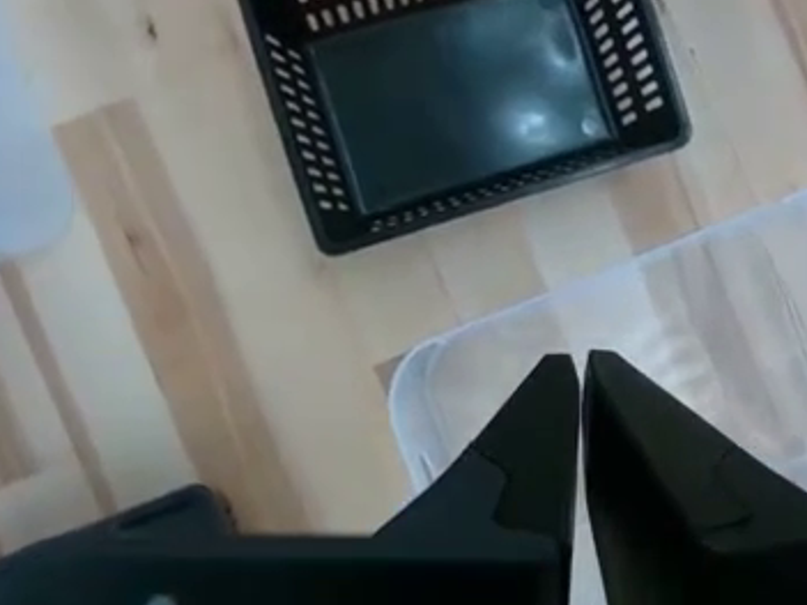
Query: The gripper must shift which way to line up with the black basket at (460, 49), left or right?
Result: left
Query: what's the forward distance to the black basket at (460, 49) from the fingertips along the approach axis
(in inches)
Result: around 10.4 inches
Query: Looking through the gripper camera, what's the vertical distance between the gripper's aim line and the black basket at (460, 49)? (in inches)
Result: 0.9 inches up
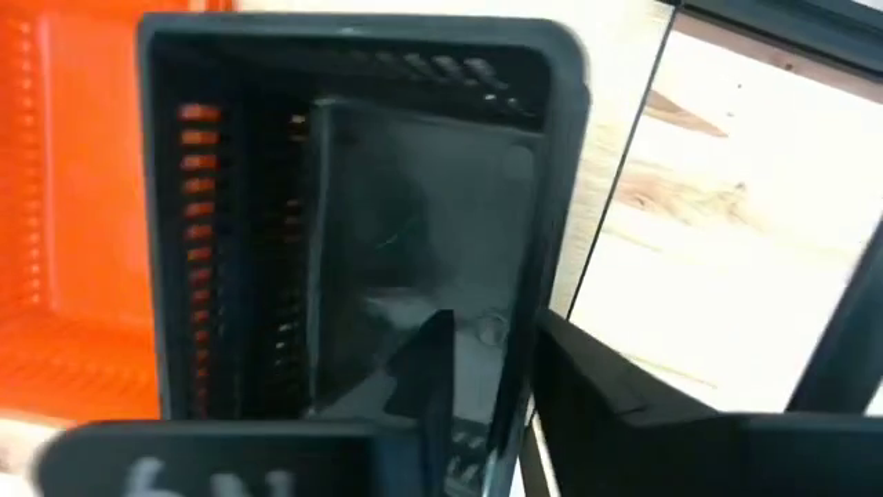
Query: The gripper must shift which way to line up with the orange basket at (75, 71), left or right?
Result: left
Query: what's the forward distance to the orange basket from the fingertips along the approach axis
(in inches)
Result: around 5.9 inches
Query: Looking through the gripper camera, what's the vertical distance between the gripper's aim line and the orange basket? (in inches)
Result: 2.4 inches up
